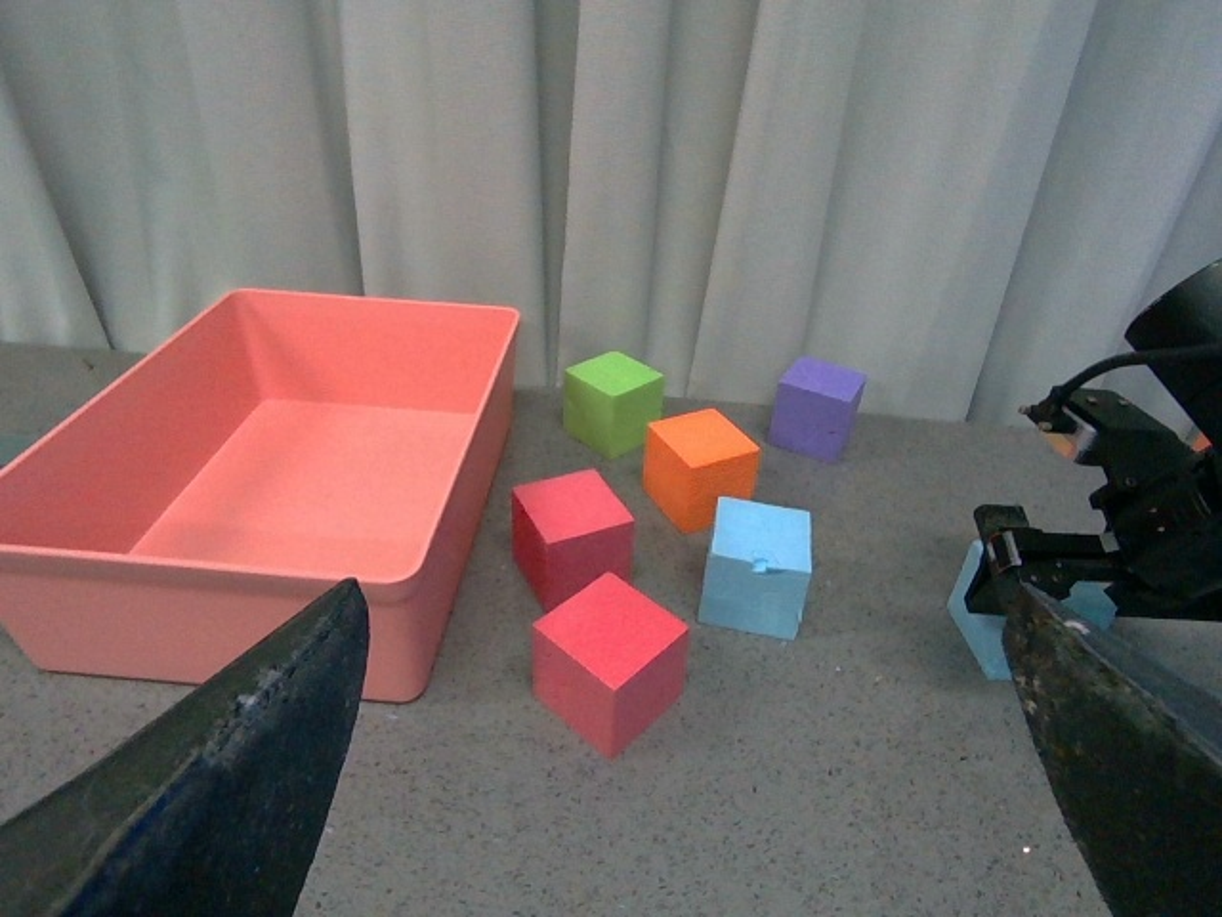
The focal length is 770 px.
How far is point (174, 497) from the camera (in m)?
0.550
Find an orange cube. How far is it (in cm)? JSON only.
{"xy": [701, 459], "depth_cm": 53.0}
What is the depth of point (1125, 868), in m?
0.079
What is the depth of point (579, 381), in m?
0.624
